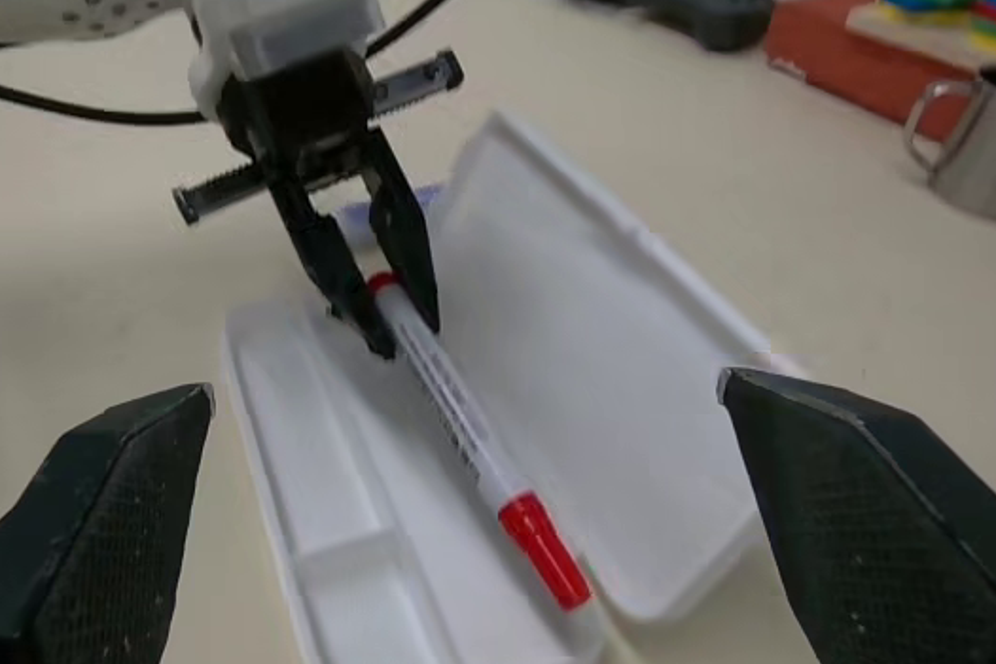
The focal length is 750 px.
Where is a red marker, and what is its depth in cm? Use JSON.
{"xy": [506, 492], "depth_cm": 23.0}
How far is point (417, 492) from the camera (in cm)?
27.2
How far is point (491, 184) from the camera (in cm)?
29.7
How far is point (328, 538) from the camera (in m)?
0.261
